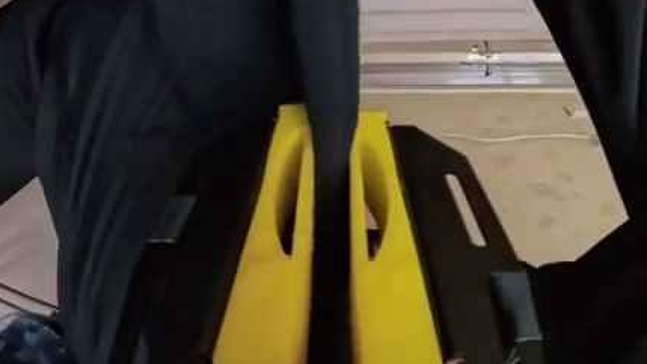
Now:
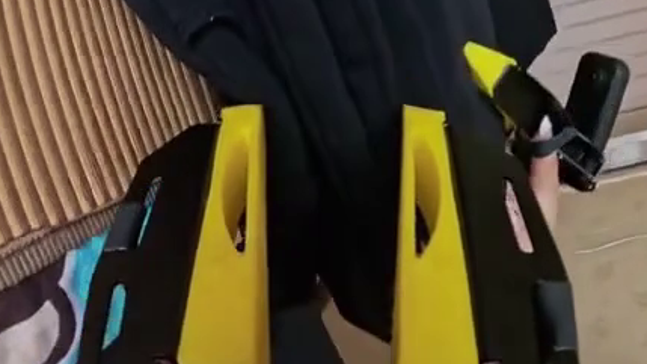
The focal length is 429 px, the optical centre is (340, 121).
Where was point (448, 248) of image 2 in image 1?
moved
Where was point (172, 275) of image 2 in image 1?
on the gripper
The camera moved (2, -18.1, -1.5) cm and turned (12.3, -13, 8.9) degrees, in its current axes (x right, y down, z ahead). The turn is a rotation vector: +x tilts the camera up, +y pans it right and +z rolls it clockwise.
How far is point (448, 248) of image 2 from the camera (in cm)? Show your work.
In image 1: it moved, so can't triangulate
Estimated depth ≈ 8.1 cm
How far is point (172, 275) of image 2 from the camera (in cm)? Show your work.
In image 1: it moves with the camera, so can't triangulate
Estimated depth ≈ 7.4 cm
